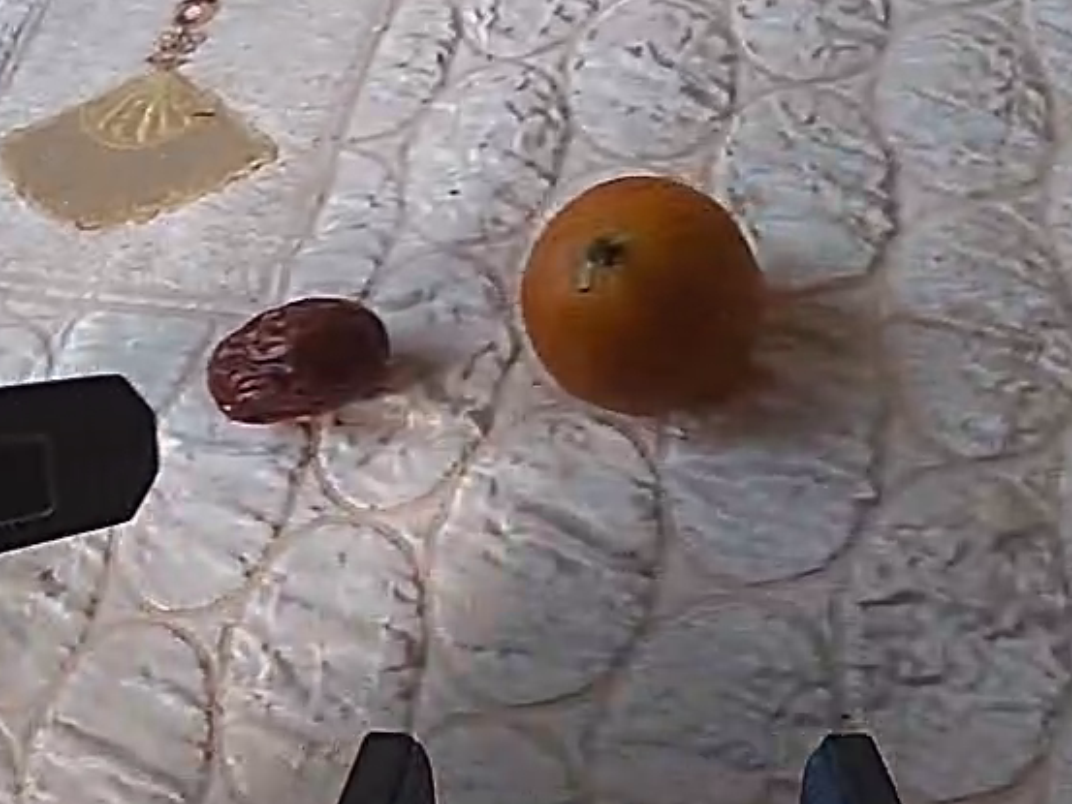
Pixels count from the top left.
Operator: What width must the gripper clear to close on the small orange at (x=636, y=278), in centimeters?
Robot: 3.2 centimeters
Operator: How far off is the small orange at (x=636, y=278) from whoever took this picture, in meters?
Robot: Maybe 0.151 meters.
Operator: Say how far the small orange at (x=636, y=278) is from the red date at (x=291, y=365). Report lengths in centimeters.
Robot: They're about 5.5 centimeters apart.
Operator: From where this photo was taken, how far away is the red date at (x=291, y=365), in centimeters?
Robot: Estimated at 17.3 centimeters.
